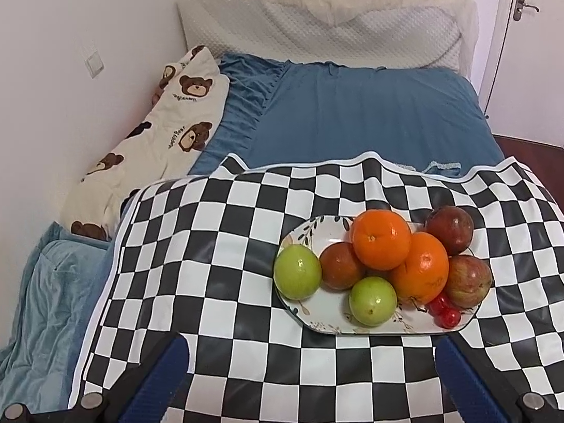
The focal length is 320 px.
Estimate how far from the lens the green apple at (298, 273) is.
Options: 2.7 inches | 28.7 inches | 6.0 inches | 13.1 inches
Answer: 13.1 inches
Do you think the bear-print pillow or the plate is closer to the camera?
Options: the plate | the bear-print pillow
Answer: the plate
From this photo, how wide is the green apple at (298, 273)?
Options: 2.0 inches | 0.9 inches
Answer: 2.0 inches
